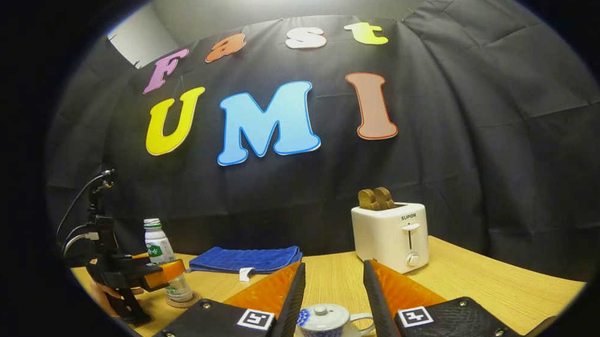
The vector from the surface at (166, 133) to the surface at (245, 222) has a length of 0.529 metres.
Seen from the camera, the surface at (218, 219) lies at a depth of 0.614 metres.
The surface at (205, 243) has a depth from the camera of 0.621 metres.
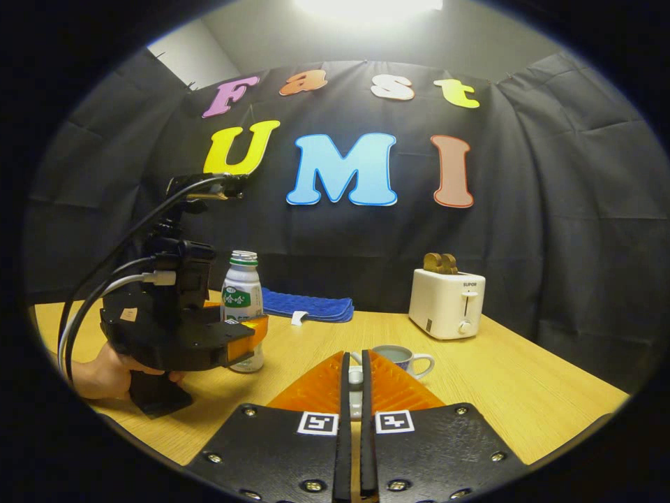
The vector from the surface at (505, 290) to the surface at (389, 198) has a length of 0.524 metres.
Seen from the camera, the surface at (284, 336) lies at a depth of 0.452 metres.
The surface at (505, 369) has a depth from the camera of 0.237 metres.
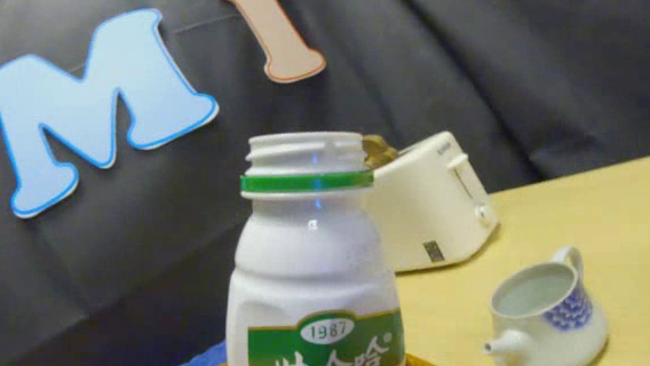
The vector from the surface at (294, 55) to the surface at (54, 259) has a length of 0.613 metres.
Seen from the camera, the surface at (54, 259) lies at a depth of 0.405 metres.
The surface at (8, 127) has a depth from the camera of 0.409 metres.
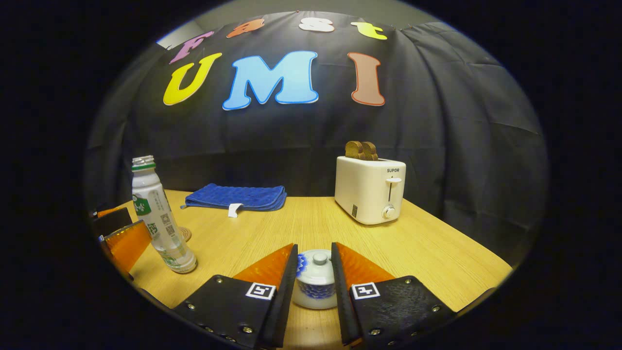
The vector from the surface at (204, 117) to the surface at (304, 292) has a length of 0.669 metres.
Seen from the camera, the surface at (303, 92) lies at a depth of 0.482 metres.
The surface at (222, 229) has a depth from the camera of 0.309 metres.
